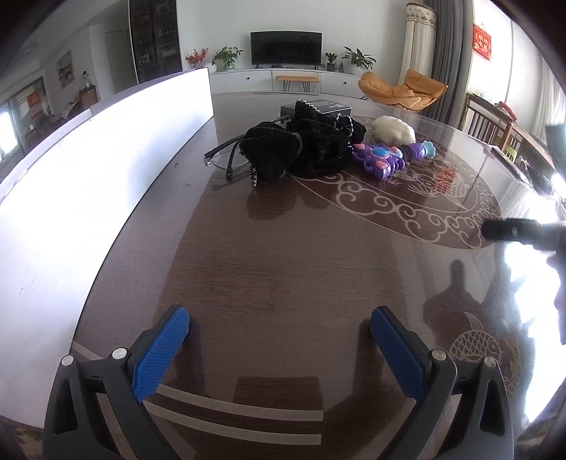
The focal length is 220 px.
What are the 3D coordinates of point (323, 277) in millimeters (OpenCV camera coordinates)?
(27, 19, 126)

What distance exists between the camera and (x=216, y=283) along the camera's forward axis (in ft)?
0.40

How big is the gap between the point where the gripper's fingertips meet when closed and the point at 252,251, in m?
0.04

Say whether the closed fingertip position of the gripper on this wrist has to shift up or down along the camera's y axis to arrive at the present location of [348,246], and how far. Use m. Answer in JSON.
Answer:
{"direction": "up", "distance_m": 0.034}

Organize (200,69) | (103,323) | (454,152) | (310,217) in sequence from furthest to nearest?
(454,152)
(200,69)
(310,217)
(103,323)

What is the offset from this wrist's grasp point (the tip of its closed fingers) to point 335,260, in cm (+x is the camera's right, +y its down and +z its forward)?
(3.6, -2.5, 0.3)

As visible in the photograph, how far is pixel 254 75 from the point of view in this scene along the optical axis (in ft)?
6.75

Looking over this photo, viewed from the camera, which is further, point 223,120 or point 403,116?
point 403,116

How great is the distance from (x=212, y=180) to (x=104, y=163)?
10.2 centimetres

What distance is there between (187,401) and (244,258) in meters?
0.09

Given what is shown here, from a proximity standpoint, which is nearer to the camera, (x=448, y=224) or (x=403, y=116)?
(x=448, y=224)

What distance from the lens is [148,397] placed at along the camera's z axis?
0.08m

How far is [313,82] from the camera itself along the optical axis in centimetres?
205.0

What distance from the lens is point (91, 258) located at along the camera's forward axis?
111 mm

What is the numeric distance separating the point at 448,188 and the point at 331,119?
0.540ft

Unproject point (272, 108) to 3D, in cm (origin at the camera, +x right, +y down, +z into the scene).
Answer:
(-0.9, -25.9, 35.0)

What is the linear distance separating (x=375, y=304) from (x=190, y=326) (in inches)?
4.13

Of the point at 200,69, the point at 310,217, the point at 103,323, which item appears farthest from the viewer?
the point at 200,69

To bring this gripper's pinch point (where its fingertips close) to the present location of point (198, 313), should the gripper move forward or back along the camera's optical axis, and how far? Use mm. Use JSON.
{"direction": "back", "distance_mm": 20}

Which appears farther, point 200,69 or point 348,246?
point 200,69

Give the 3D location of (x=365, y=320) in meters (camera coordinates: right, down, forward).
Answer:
(0.049, 0.041, 0.108)

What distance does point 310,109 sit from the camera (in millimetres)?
182

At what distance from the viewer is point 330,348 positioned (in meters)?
0.10

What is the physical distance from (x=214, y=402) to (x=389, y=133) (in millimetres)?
305

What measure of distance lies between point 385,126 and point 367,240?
7.06 inches

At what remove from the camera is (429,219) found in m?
0.16

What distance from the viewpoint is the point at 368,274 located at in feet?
0.42
